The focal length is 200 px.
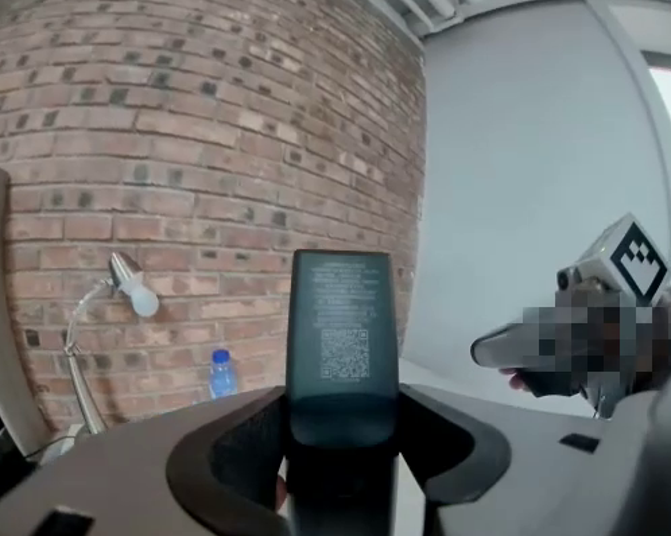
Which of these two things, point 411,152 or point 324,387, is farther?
point 411,152

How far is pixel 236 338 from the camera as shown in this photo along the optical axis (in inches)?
19.08

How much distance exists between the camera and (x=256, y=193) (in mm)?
488

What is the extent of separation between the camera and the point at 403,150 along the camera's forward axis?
83.3 centimetres

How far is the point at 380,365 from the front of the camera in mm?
91

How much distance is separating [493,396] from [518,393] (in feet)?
0.348

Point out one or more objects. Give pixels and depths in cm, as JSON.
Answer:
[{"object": "remote", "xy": [342, 327], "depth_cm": 9.7}]

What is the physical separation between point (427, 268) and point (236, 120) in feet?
3.052

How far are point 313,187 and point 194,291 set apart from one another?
1.378 ft

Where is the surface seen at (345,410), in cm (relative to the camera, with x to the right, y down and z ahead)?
(0.4, 7.0, 8.5)

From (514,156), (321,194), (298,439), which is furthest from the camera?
(514,156)

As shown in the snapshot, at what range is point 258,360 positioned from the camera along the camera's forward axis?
52.3cm

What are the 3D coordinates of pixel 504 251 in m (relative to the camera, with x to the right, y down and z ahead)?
(0.687, -0.086, 0.687)

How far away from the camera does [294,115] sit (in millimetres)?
518

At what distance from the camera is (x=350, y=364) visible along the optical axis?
9.1 cm

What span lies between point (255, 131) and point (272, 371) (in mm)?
667

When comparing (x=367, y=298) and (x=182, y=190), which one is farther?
(x=182, y=190)

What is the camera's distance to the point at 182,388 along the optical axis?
1.298 ft
